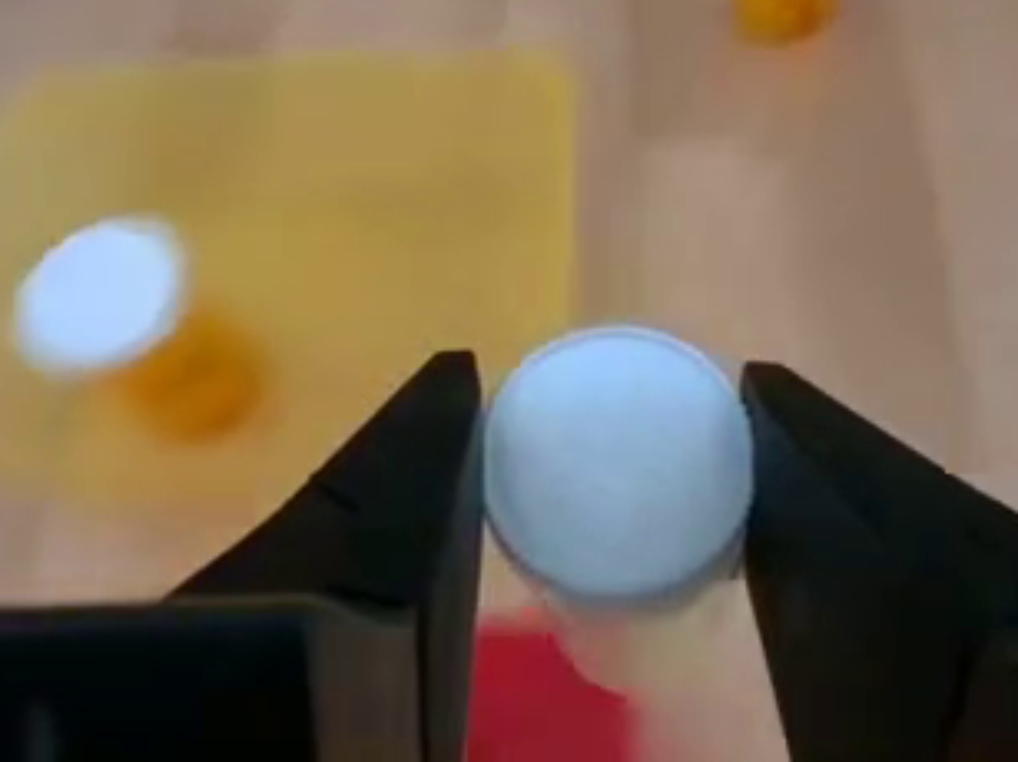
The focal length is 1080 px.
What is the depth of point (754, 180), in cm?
36.0
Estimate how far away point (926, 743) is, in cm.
6.3
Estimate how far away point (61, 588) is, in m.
0.321
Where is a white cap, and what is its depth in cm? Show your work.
Location: (621, 475)
Opposite edges: (618, 329), (618, 601)
Size in the image = 601 - 329 = 272 px
Actual size ≈ 2.7 cm
Distance = focal length × actual size / size in the image = 1080 × 2.7 / 272 = 10.7 cm
